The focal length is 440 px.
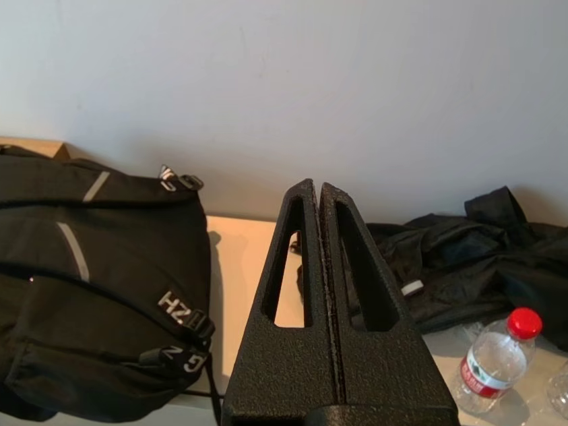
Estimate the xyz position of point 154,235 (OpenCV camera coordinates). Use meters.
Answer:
(-0.182, 0.032, 0.616)

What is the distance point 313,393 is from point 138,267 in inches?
20.49

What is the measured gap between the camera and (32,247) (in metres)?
0.515

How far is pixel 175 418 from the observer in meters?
0.659

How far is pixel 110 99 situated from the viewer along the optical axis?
731 millimetres

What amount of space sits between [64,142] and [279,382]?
876 millimetres

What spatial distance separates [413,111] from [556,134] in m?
0.214

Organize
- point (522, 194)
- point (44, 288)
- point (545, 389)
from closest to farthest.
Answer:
1. point (44, 288)
2. point (545, 389)
3. point (522, 194)

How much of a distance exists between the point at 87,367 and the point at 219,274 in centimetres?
33.5

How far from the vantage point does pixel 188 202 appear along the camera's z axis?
28.39 inches

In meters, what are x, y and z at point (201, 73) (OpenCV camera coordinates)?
(-0.125, -0.213, 0.667)

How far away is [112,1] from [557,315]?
0.767m

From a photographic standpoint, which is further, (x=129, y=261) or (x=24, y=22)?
(x=24, y=22)

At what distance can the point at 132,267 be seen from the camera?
548mm

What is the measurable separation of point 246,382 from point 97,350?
49.1 centimetres

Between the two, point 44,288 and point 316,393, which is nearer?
point 316,393

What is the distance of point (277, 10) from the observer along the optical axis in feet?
1.891

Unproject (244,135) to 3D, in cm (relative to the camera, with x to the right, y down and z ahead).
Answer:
(-6.6, -13.2, 74.3)

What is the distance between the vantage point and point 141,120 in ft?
2.476

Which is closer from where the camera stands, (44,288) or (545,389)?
(44,288)

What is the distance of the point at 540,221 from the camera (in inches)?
30.75

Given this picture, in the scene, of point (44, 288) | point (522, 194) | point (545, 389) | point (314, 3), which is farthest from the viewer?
point (522, 194)

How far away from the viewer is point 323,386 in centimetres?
7.0
